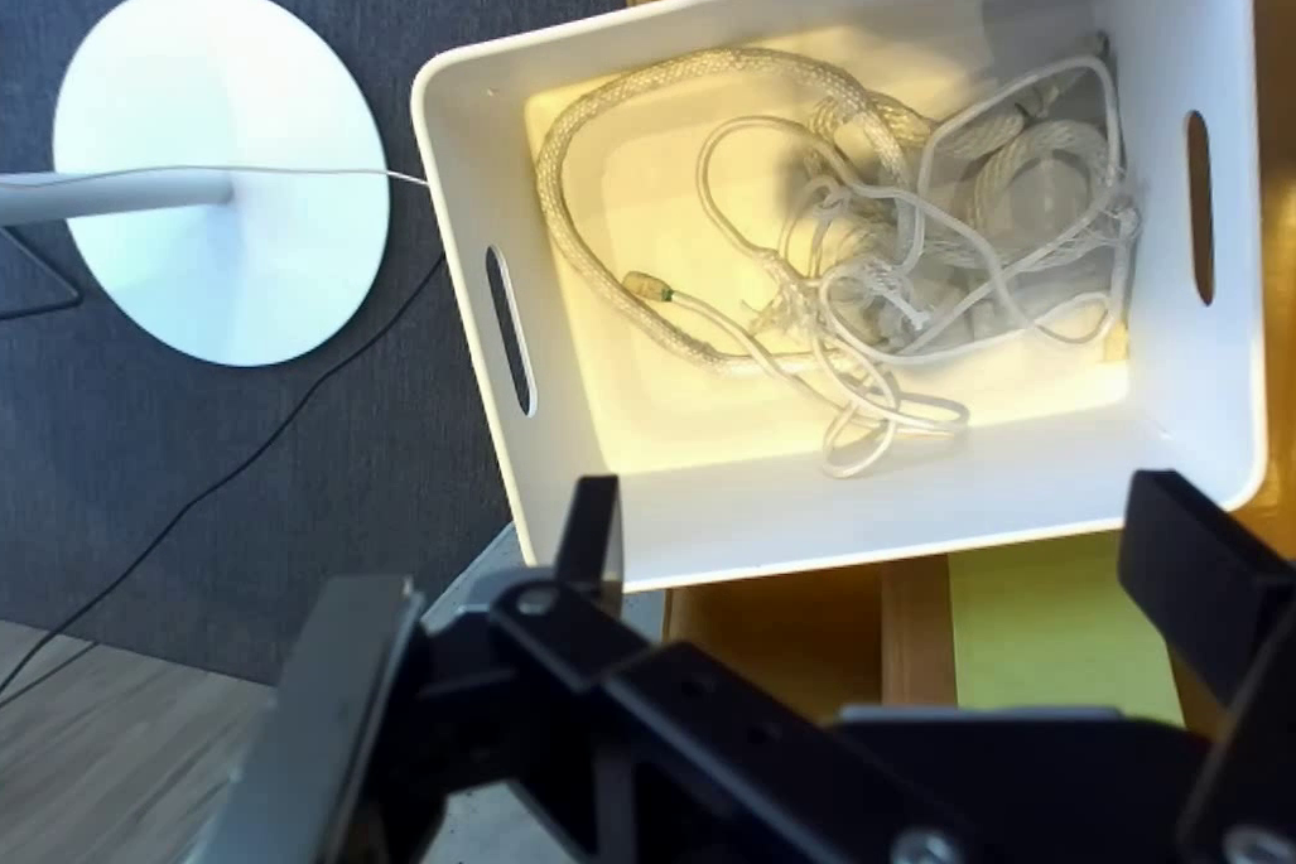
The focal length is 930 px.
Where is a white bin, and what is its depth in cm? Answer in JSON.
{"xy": [933, 23], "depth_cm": 56.1}
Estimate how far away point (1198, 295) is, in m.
0.50
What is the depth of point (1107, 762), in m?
0.09
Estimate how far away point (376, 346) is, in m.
1.43
